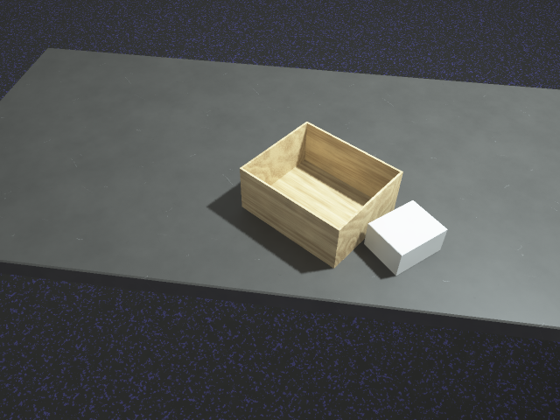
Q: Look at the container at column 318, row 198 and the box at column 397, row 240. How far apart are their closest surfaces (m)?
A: 0.005 m
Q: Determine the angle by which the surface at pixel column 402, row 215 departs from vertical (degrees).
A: 90°
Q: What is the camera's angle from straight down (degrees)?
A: 44°
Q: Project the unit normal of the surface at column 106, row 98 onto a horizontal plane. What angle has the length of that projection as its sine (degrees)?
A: 0°
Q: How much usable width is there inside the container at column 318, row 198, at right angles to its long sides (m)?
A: 0.133 m
